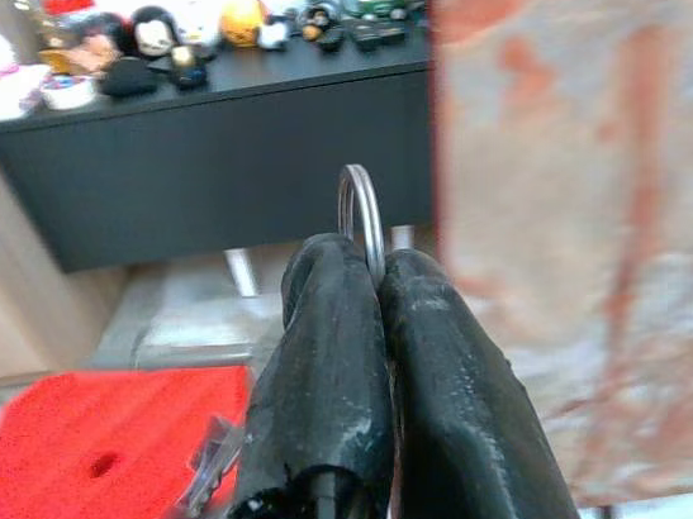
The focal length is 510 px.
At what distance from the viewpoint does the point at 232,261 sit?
4.160 ft

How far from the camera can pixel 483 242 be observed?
14.87 inches

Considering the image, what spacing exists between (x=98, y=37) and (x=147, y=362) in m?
0.738

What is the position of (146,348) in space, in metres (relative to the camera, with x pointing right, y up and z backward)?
(-0.500, -0.220, -1.238)

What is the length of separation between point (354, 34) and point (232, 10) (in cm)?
30.0

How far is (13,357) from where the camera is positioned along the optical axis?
40.85 inches

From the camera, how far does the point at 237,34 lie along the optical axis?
1.160 m

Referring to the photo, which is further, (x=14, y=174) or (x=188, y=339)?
(x=188, y=339)

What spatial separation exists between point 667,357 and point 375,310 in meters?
0.498

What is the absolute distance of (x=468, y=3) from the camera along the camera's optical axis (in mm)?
284

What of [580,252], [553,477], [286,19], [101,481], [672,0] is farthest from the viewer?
[286,19]

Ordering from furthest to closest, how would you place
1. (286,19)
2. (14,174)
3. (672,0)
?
(286,19) → (14,174) → (672,0)

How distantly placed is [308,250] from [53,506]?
0.491 m

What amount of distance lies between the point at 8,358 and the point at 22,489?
706 millimetres

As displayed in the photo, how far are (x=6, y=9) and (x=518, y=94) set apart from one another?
48.39 inches

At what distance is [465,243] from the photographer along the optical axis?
0.377 metres

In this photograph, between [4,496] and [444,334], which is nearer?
[444,334]

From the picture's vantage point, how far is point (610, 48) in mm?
305

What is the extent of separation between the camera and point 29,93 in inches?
37.17

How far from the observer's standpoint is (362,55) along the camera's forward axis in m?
0.979

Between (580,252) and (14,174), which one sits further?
(14,174)

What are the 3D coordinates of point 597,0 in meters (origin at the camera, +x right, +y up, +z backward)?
(0.141, 0.146, -0.289)

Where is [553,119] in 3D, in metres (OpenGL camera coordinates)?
(0.131, 0.090, -0.327)
